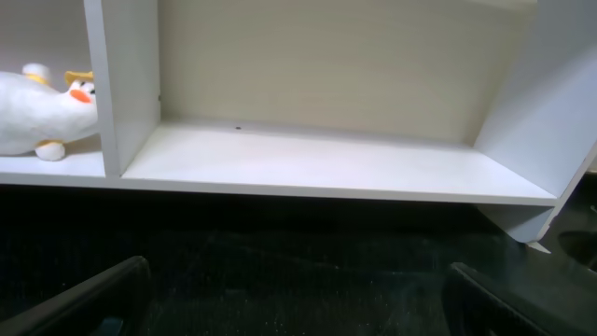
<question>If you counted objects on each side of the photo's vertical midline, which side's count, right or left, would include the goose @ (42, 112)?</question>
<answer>Left.</answer>
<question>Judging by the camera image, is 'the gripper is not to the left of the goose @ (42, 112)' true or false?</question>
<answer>True.</answer>
